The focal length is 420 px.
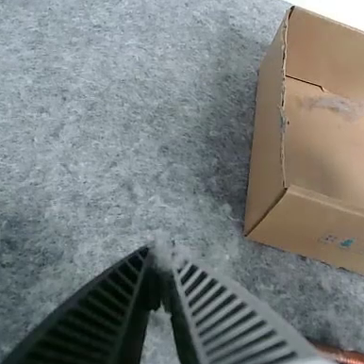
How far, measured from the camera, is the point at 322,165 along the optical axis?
0.900 feet

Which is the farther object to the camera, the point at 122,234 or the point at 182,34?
the point at 182,34

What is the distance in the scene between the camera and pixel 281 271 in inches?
8.71

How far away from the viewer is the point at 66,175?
22.1 cm

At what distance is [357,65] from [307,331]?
7.57 inches

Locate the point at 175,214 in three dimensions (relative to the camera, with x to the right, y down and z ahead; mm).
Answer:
(-4, 17, 224)

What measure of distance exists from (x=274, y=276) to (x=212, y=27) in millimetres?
201

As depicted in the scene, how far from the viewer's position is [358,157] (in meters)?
0.288

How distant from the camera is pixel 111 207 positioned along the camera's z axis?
0.217 m

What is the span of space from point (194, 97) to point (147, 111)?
3.7 centimetres

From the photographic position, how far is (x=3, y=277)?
0.185 m

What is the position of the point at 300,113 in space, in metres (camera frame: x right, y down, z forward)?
(0.082, -0.047, 0.297)

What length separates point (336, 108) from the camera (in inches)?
12.19

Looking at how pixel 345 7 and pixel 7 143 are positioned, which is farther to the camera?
pixel 345 7

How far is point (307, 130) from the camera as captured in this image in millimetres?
289

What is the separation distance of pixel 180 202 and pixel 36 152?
80mm

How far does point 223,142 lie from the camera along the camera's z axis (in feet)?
0.868

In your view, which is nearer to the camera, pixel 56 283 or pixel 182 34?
pixel 56 283

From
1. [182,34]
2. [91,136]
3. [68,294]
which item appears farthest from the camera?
[182,34]

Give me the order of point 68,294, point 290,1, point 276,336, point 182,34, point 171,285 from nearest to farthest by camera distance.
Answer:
point 276,336, point 171,285, point 68,294, point 182,34, point 290,1

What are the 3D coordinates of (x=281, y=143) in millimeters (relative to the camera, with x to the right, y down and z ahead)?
(50, -19, 212)

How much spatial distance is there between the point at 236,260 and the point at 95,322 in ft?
0.429

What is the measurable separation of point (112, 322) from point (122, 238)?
11.1 cm
